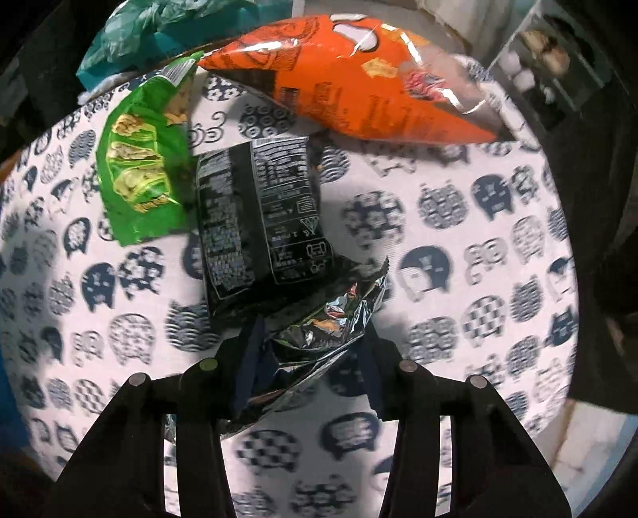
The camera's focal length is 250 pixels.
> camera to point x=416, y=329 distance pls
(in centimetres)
13.9
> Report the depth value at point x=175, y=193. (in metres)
0.103
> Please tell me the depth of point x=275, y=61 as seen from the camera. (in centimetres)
8.4
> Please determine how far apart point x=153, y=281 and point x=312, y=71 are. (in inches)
6.0
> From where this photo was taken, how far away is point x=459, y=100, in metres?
0.085
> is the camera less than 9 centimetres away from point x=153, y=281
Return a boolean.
False
